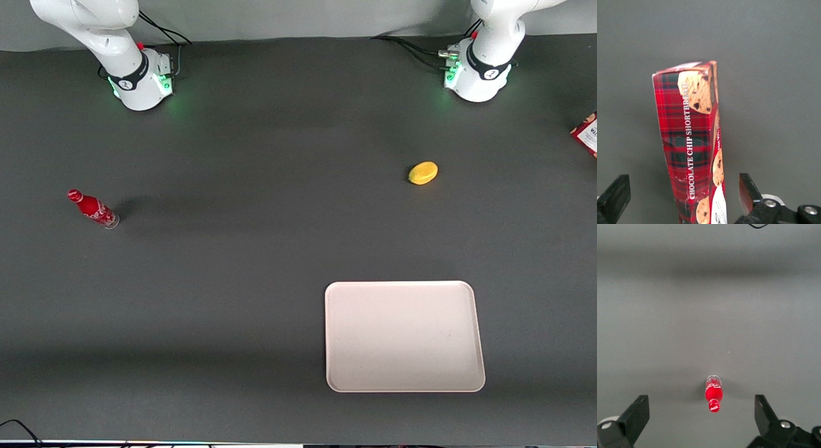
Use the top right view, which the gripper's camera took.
What lateral offset separates the tartan box at column 690, row 141 from the gripper's fingertips? A rough figure will do. Say it as you would aloud.
seven millimetres right
